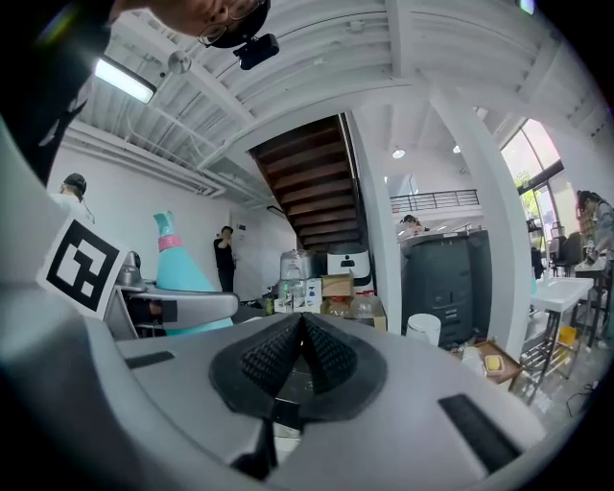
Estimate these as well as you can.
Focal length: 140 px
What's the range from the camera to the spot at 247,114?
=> 115.9 cm
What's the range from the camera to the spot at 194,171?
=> 177.2 cm
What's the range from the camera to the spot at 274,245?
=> 382.5 cm
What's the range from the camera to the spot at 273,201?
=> 306.1 cm
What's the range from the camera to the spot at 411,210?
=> 514.9 cm
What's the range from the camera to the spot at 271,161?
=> 182.8 cm
